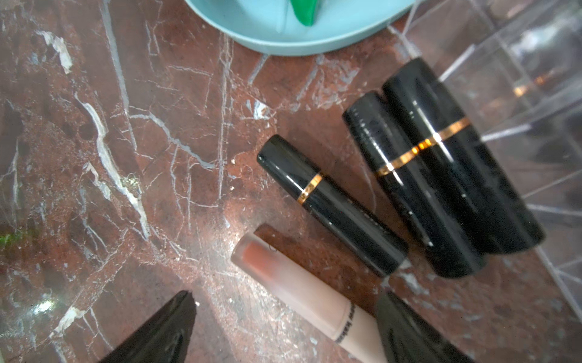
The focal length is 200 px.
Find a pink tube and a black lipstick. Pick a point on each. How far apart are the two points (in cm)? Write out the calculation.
Pink tube: at (299, 289), depth ≈ 9.9 cm
Black lipstick: at (331, 204), depth ≈ 9.3 cm
Offset across the image ≈ 4.2 cm
Depth offset = 9.9 − 9.3 = 0.6 cm
Total distance = √(offset across the image² + depth offset²) = √(4.2² + 0.6²) = 4.2 cm
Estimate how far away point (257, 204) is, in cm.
12.3
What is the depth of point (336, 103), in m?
0.11
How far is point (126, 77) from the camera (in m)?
0.15
